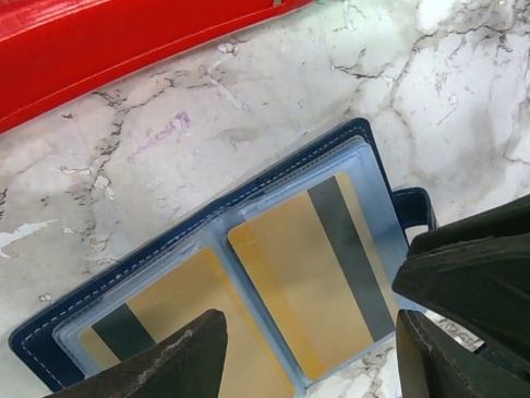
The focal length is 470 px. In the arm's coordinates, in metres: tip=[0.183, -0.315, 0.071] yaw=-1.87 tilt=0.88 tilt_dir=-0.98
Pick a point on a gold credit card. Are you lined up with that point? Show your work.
Gold credit card: at (303, 246)
Where the gripper would land if lowered vertically: (240, 284)
Gap right in the picture: about 0.026 m
Gap up in the picture: about 0.013 m
Picture right, in the arm's axes = (cos(yaw), sin(yaw)) = (cos(-1.87), sin(-1.87)) = (-0.295, -0.956)
Picture up, in the arm's axes = (-sin(yaw), cos(yaw)) = (0.956, -0.295)
Move = gap right * picture right + gap up * picture up = 0.026 * (-0.295, -0.956) + 0.013 * (0.956, -0.295) = (0.005, -0.029) m
Goal = tip + move = (0.183, -0.315) + (0.005, -0.029) = (0.188, -0.344) m
Length of the move = sqrt(0.005^2 + (-0.029)^2) = 0.029 m
Lined up (within 0.02 m)? 0.029 >= 0.02, so no
